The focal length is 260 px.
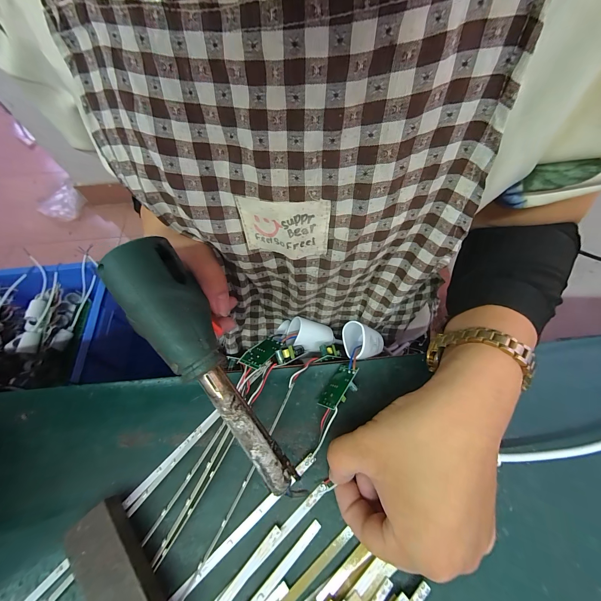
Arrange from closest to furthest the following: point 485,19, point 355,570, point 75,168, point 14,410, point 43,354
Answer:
point 485,19 < point 355,570 < point 14,410 < point 43,354 < point 75,168

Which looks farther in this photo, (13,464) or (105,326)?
(105,326)

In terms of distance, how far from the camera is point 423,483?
0.127 m

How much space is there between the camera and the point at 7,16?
0.173m

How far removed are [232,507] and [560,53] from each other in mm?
305

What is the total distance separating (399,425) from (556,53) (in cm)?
18.7

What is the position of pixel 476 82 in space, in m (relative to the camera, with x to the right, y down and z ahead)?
(0.078, -0.097, 0.116)

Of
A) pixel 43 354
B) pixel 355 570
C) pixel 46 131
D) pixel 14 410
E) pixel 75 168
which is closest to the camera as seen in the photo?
pixel 355 570

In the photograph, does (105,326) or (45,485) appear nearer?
(45,485)

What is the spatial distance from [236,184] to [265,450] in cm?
15.7

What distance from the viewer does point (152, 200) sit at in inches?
6.92

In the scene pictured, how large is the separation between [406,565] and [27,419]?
11.17 inches

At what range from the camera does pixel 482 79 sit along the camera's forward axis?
11.6cm

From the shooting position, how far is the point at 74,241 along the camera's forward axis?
1.383 m

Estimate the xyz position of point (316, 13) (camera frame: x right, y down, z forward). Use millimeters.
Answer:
(6, -110, 100)

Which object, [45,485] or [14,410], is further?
[14,410]

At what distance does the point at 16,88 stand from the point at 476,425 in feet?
5.271

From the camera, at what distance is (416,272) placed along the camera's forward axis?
0.676ft

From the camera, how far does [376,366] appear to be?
8.82 inches

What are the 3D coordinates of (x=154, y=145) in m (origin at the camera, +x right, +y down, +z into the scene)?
(-0.080, -0.085, 0.144)

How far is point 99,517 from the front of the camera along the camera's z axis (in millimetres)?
167

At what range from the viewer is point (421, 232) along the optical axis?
18.6 cm
